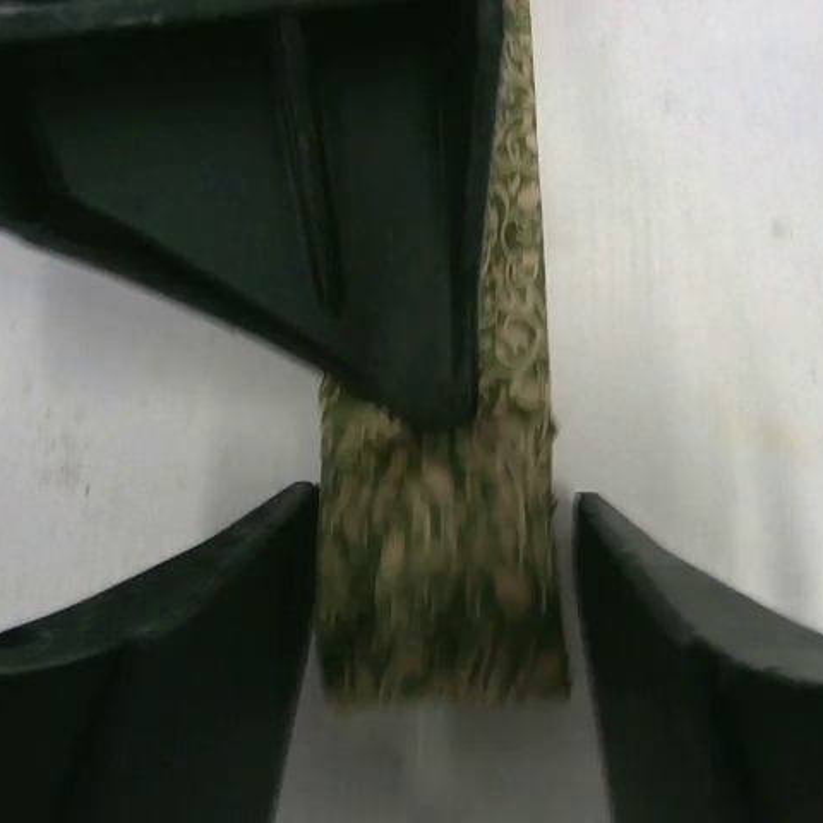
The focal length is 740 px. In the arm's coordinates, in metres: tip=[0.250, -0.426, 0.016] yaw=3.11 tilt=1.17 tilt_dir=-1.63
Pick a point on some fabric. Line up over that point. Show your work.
Fabric: at (436, 618)
Where the gripper would land: (445, 504)
Offset right in the image ≈ -0.001 m
Offset up in the image ≈ -0.022 m
Image right, in the arm's axes = (cos(yaw), sin(yaw)) = (cos(3.11), sin(3.11)) = (-1.000, 0.032)
Image up, in the arm's axes = (-sin(yaw), cos(yaw)) = (-0.032, -1.000)
Move = offset right × image right + offset up × image up = -0.001 × (-1.000, 0.032) + (-0.022) × (-0.032, -1.000) = (0.002, 0.022) m
Target = tip + move = (0.250, -0.426) + (0.002, 0.022) = (0.252, -0.404) m
Distance to move = √(0.002² + 0.022²) = 0.022 m
Lined up already (within 0.02 m)? 0.022 ≥ 0.02, so no
